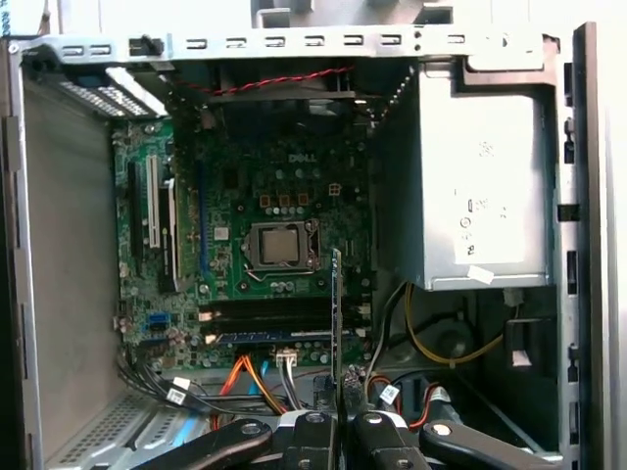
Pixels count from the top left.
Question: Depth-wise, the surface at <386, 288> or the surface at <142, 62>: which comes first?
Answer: the surface at <142, 62>

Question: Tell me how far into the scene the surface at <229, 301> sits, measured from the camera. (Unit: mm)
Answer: approx. 372 mm

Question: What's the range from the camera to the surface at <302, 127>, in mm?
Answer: approx. 314 mm

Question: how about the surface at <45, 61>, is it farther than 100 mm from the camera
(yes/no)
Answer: yes

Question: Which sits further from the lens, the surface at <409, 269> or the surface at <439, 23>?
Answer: the surface at <439, 23>

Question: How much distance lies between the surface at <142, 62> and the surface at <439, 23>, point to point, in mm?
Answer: approx. 279 mm

